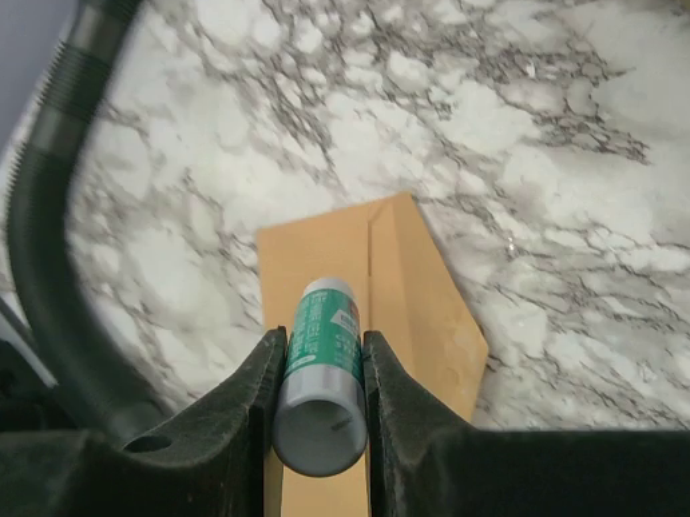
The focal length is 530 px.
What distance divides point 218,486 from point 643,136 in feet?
1.026

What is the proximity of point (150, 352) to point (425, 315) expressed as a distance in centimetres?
24.1

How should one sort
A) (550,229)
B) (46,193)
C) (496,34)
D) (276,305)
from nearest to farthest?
(550,229) → (496,34) → (276,305) → (46,193)

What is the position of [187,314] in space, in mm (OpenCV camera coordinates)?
(-127, 46, 425)

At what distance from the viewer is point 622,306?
28.8 cm

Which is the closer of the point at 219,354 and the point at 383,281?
the point at 383,281

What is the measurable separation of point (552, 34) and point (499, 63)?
0.117ft

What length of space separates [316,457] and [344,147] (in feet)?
0.983

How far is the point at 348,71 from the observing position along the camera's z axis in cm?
39.1

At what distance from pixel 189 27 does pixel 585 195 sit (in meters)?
0.366

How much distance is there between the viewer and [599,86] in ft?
1.022

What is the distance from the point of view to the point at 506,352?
312 millimetres

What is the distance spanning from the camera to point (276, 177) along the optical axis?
40.6cm

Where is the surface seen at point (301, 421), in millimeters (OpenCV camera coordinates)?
(-9, 34, 109)

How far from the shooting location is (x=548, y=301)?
0.306m

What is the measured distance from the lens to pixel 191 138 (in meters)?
0.451

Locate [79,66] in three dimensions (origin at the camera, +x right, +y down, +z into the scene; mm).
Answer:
(-241, -175, 481)

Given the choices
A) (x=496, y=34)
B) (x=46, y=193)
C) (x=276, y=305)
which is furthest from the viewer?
(x=46, y=193)

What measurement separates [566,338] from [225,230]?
263mm

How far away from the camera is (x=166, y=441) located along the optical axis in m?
0.074

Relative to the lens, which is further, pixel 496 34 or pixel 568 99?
pixel 496 34

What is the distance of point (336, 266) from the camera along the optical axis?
0.369 metres

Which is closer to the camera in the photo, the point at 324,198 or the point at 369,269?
the point at 369,269
